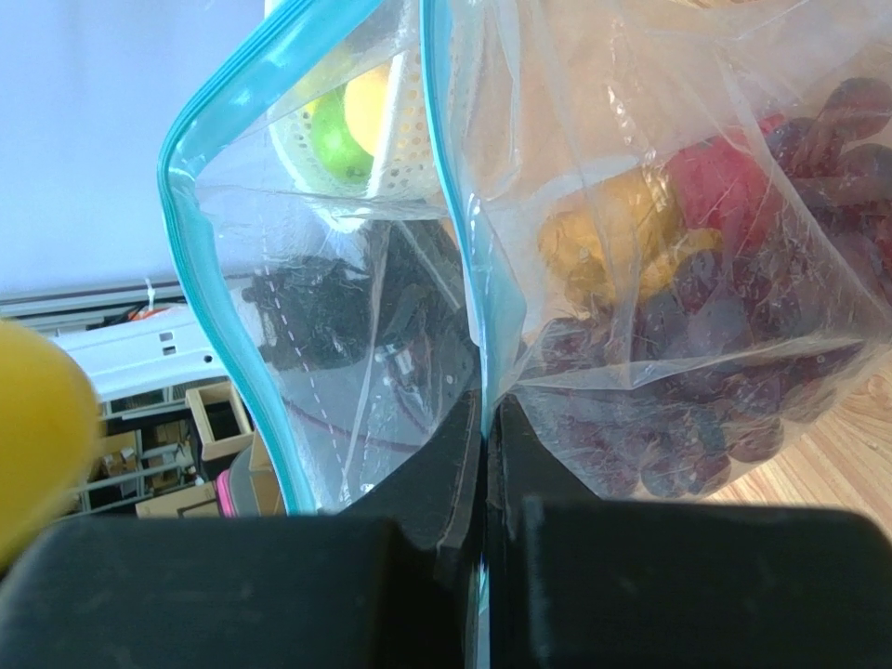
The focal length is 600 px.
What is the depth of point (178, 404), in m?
4.230
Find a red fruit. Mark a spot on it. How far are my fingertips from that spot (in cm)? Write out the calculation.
Where the fingertips would meet: at (482, 401), depth ≈ 14.9 cm
Red fruit: at (858, 110), depth ≈ 24.4 cm
Ahead = object depth - fingertip depth = 24.4 - 14.9 = 9.5 cm
Right of the fingertips ≈ 15.4 cm
Down from the fingertips ≈ -10.9 cm
Straight-line distance = √(ahead² + right² + down²) = √(9.5² + 15.4² + (-10.9)²) = 21.1 cm
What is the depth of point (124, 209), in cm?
67.5
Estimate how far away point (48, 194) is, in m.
0.624
